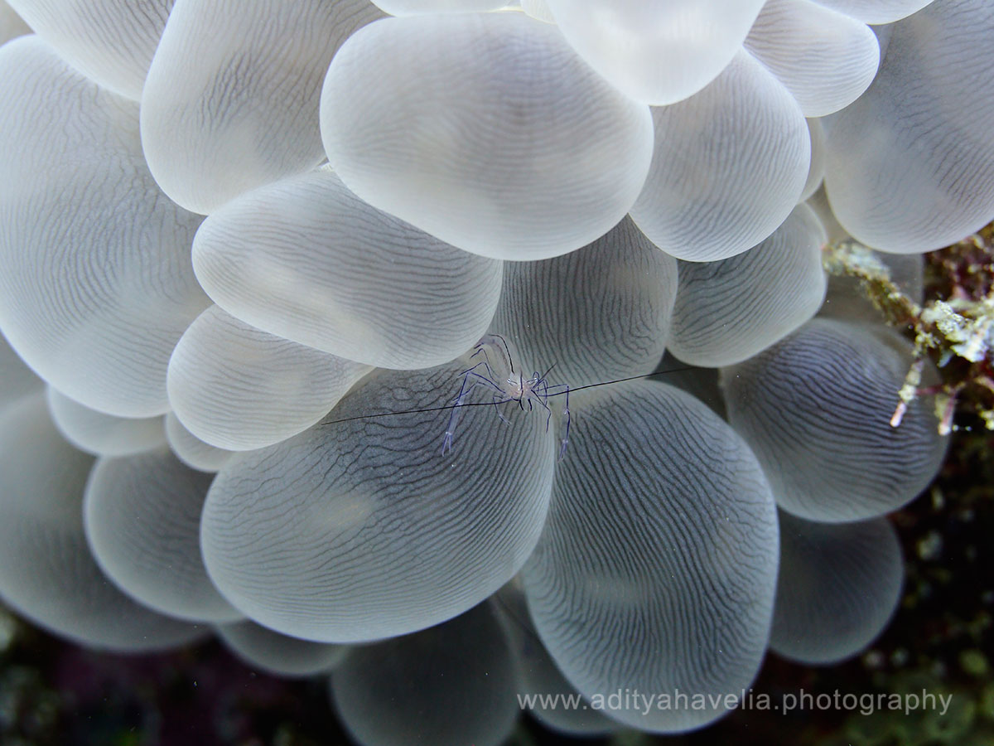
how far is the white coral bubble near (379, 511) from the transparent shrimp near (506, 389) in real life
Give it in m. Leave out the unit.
0.010

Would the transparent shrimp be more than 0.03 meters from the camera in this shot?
yes

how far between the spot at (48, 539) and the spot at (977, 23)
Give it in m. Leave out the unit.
0.075

